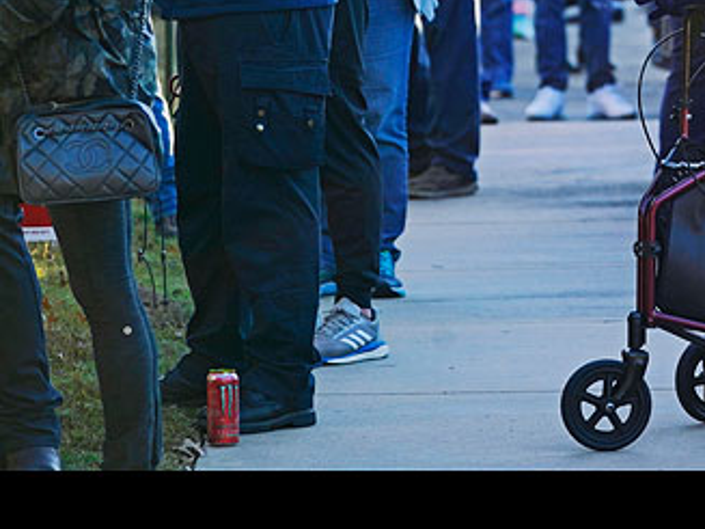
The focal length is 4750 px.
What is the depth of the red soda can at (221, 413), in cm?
1181.2
